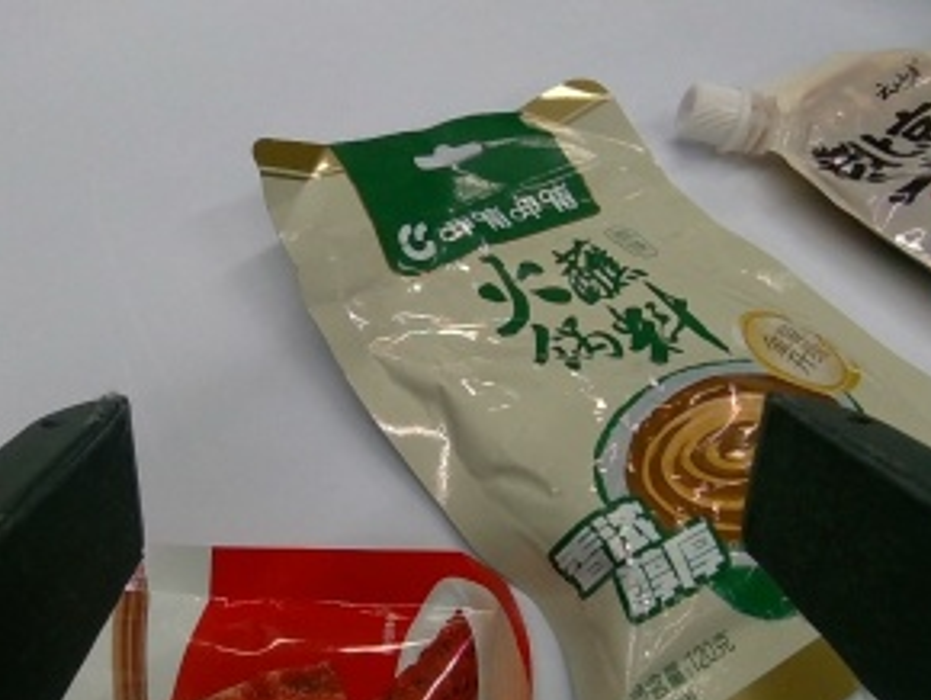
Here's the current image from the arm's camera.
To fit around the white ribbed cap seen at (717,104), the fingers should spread 2 centimetres.
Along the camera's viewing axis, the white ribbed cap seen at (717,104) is 22 centimetres out.
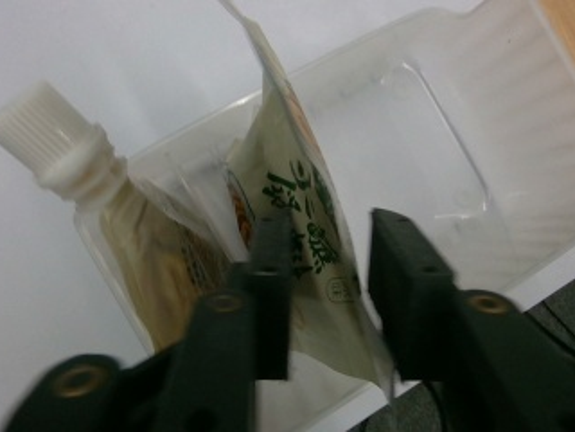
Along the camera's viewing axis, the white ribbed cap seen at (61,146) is 9 centimetres out.
